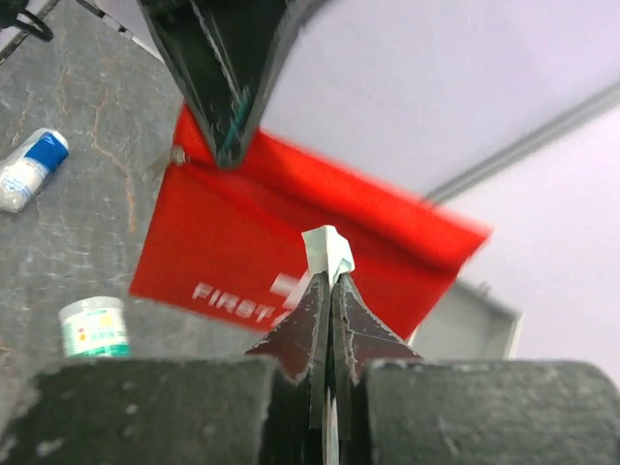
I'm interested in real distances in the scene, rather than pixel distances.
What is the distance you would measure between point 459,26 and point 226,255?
23.00 inches

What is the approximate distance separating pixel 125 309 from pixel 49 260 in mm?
75

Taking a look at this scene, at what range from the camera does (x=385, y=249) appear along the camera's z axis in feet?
0.762

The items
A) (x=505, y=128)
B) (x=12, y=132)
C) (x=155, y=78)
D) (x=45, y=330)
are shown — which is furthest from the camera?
(x=505, y=128)

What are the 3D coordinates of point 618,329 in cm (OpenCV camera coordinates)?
(43.7, 13.8, 55.9)

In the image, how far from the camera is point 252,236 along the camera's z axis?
23.4 centimetres

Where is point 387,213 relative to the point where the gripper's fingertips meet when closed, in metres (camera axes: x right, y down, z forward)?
(0.034, -0.027, 0.075)

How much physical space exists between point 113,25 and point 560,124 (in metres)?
0.761

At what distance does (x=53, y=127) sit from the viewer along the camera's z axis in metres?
0.436

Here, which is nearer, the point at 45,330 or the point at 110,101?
the point at 45,330

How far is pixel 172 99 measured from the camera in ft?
1.928

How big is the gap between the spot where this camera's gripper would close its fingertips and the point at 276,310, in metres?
0.122

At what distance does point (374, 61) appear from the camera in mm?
683

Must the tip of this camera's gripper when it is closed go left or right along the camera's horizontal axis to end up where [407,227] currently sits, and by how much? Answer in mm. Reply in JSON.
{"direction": "right", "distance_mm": 45}

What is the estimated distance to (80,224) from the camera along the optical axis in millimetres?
408

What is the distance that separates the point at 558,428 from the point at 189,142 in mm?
211

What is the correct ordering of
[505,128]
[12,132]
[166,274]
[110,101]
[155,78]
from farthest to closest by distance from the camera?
[505,128] > [155,78] > [110,101] > [12,132] > [166,274]

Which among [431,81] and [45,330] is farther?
[431,81]

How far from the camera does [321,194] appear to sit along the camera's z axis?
218mm

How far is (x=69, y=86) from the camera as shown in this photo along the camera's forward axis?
0.473m

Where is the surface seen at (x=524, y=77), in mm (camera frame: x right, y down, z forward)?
(371, -267, 696)

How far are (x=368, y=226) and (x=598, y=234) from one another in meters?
0.594

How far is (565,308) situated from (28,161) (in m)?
0.709

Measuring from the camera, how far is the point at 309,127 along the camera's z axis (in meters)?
0.790

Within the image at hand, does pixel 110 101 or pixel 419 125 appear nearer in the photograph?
pixel 110 101

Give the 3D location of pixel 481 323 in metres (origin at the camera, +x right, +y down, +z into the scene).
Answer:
(0.231, 0.121, 0.544)

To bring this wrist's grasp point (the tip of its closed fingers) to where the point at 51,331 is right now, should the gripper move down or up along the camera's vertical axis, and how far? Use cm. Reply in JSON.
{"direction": "down", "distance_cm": 6.2}
